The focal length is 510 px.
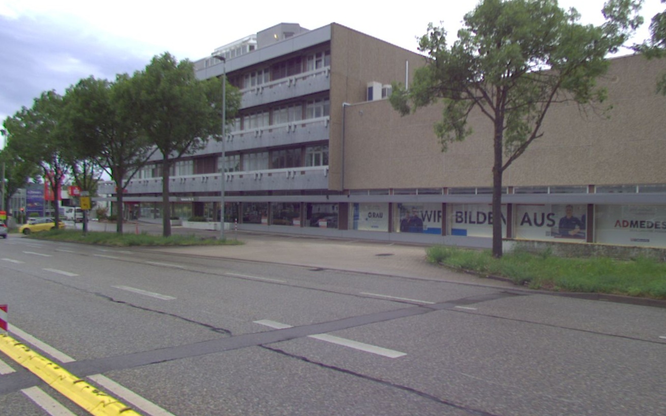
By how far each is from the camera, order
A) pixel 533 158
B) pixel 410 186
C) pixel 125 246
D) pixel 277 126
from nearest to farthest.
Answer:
1. pixel 533 158
2. pixel 125 246
3. pixel 410 186
4. pixel 277 126

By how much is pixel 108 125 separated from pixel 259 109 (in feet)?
60.6

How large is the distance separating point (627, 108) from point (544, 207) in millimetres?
6958

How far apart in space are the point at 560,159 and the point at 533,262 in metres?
16.6

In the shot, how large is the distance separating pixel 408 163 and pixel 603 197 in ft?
47.8

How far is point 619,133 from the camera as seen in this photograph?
25.0m

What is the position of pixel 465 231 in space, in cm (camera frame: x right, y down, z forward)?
(887, 153, 3308)

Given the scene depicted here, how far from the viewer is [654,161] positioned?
23.8 meters

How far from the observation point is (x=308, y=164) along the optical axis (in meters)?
45.2

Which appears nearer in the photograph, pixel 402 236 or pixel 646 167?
pixel 646 167

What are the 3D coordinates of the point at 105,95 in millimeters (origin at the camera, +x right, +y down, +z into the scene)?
(-13863, -6722, 33039)

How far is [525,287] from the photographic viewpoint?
38.5 feet

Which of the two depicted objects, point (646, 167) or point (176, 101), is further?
point (176, 101)

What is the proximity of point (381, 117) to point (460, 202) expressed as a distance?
10614 millimetres

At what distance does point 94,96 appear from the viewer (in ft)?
109

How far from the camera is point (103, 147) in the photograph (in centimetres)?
3474

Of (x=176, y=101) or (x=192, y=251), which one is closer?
(x=192, y=251)

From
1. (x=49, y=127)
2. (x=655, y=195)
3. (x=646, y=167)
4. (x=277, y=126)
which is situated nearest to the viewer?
(x=655, y=195)

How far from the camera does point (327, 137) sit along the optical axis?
40.6 m

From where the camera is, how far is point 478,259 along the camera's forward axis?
45.8ft

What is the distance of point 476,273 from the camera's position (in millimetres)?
13681

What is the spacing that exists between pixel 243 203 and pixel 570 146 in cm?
3320

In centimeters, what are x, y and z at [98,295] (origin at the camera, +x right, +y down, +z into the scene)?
(-473, 172, 1095)
